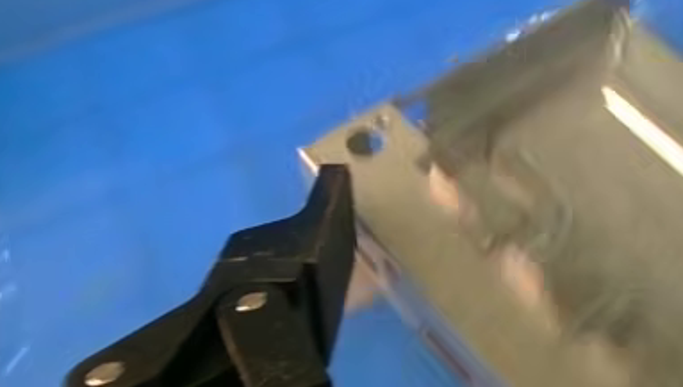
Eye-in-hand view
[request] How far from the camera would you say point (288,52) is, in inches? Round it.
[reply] 11 in
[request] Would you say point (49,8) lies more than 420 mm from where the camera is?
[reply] No
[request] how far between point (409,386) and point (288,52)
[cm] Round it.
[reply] 13 cm
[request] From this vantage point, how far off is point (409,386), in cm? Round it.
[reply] 20 cm
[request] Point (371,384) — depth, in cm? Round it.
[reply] 20 cm
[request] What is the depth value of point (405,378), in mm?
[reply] 199 mm
